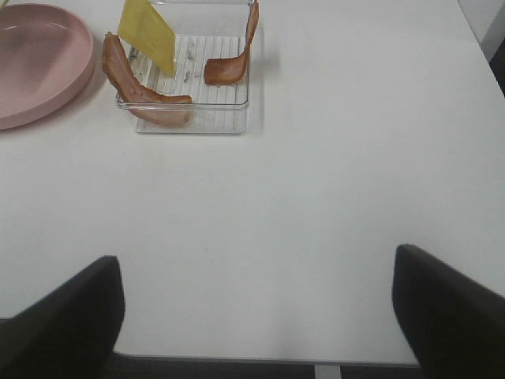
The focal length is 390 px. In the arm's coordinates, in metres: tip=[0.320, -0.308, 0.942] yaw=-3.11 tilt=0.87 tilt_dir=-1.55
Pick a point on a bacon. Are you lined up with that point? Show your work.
Bacon: at (141, 99)
Where the gripper would land if it went straight down: (244, 348)
Offset right in the image ≈ -0.105 m
Offset up in the image ≈ 0.233 m
Image right, in the arm's axes = (cos(yaw), sin(yaw)) = (cos(-3.11), sin(-3.11)) = (-1.000, -0.032)
Image up, in the arm's axes = (-sin(yaw), cos(yaw)) = (0.032, -1.000)
Move = offset right × image right + offset up × image up = -0.105 × (-1.000, -0.032) + 0.233 × (0.032, -1.000) = (0.112, -0.230) m
Target = tip + move = (0.320, -0.308) + (0.112, -0.230) = (0.432, -0.538) m
Distance to move = √(0.112² + (-0.230)²) = 0.256 m
Lined up (within 0.02 m)? 0.256 ≥ 0.02, so no
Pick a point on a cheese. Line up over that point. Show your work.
Cheese: at (146, 32)
Where the gripper would land if it went straight down: (244, 348)
Offset right in the image ≈ -0.112 m
Offset up in the image ≈ 0.332 m
Image right, in the arm's axes = (cos(yaw), sin(yaw)) = (cos(-3.11), sin(-3.11)) = (-1.000, -0.032)
Image up, in the arm's axes = (-sin(yaw), cos(yaw)) = (0.032, -1.000)
Move = offset right × image right + offset up × image up = -0.112 × (-1.000, -0.032) + 0.332 × (0.032, -1.000) = (0.123, -0.328) m
Target = tip + move = (0.320, -0.308) + (0.123, -0.328) = (0.443, -0.636) m
Distance to move = √(0.123² + (-0.328)²) = 0.350 m
Lined up before moving (within 0.02 m)? 0.350 ≥ 0.02, so no
